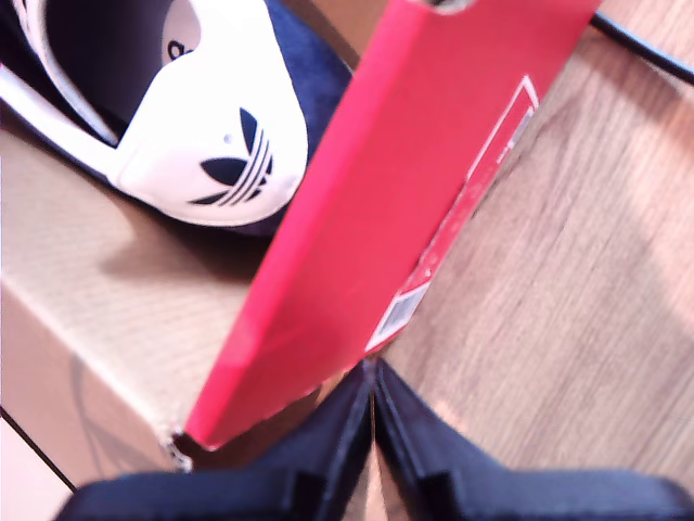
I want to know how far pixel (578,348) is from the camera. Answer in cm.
Depth: 16.5 cm.
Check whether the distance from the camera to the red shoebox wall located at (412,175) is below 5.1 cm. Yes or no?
no
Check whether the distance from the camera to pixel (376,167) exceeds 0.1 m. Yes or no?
no
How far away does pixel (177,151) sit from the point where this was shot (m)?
Somewhere near 0.112 m.
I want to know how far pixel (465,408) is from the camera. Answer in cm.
Its depth is about 18.2 cm.
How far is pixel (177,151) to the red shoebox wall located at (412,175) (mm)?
Approximately 55 mm.
